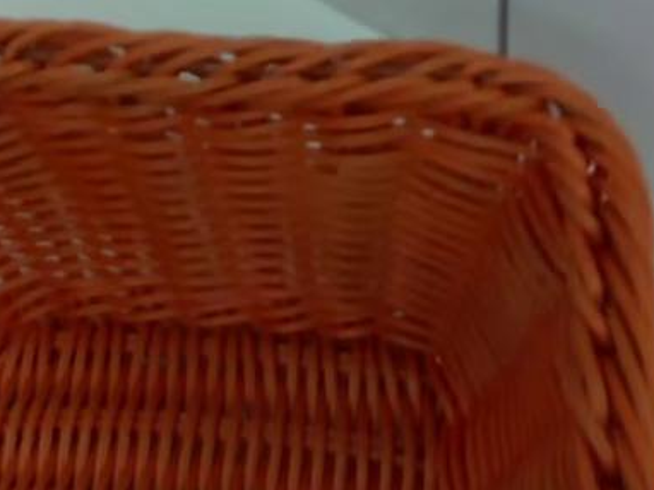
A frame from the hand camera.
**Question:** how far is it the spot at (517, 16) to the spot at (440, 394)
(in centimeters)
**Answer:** 10.4 cm

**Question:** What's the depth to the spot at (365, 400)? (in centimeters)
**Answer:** 27.6 cm

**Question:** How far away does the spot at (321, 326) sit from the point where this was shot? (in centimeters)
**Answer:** 28.7 cm

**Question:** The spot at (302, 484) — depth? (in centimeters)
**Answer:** 26.7 cm

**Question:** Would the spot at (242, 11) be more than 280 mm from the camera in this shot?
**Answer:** yes

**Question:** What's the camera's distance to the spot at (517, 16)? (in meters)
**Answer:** 0.284 m

